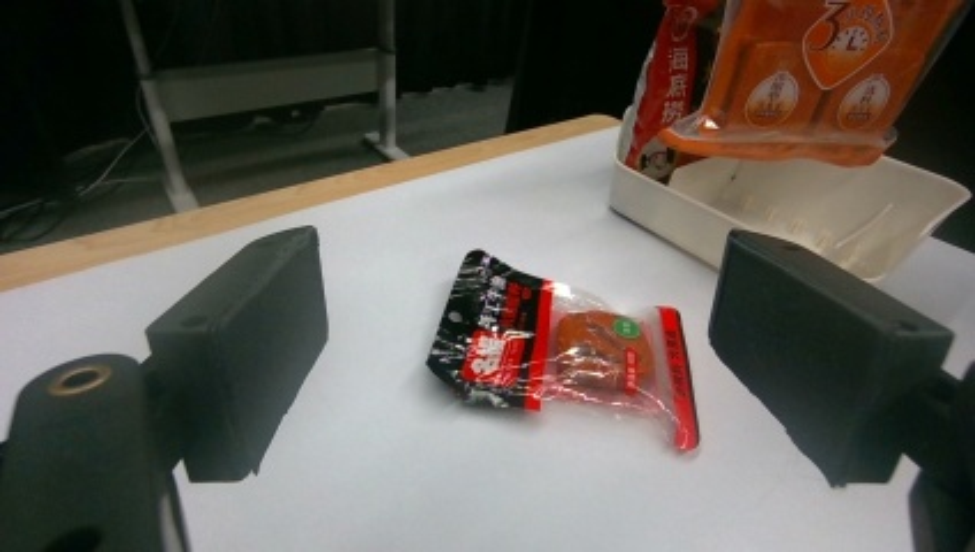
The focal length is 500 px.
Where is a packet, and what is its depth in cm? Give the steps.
Position in the image: (536, 346)
Opposite edges: (443, 317), (691, 392)
Size in pixels = √((691 − 443)² + (392 − 317)²) = 259 px
Real size ≈ 15.5 cm
Depth = focal length × real size / size in pixels = 500 × 15.5 / 259 = 29.9 cm
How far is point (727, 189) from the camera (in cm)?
49.7
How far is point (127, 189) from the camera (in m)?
1.612
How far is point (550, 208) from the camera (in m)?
0.467
